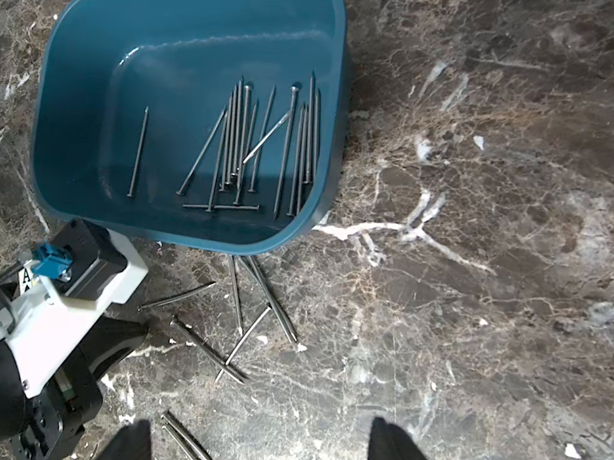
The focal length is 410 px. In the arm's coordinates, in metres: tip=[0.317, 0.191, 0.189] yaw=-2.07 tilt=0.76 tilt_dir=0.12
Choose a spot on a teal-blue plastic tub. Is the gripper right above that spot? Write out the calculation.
Teal-blue plastic tub: at (157, 40)
Spot straight below the gripper: (397, 334)
Offset right in the picture ≈ -0.185 m
Offset up in the picture ≈ 0.216 m
Picture right, in the arm's axes = (cos(yaw), sin(yaw)) = (cos(-2.07), sin(-2.07)) = (-0.479, -0.878)
Picture up, in the arm's axes = (-sin(yaw), cos(yaw)) = (0.878, -0.479)
Move = offset right · picture right + offset up · picture up = -0.185 · (-0.479, -0.878) + 0.216 · (0.878, -0.479) = (0.278, 0.059) m
Goal = tip + move = (0.317, 0.191) + (0.278, 0.059) = (0.595, 0.250) m
Length of the move = √(0.278² + 0.059²) = 0.284 m
Lined up (within 0.02 m)? 0.284 ≥ 0.02, so no
